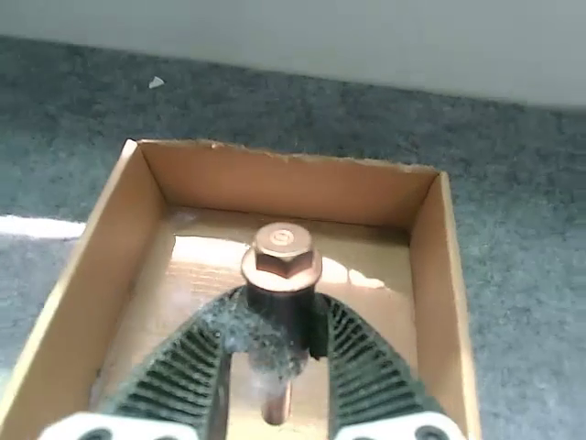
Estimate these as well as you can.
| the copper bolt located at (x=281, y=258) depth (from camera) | 10 cm |
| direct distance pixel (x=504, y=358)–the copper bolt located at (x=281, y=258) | 15 cm |
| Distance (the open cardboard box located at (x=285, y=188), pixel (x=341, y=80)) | 14 cm |
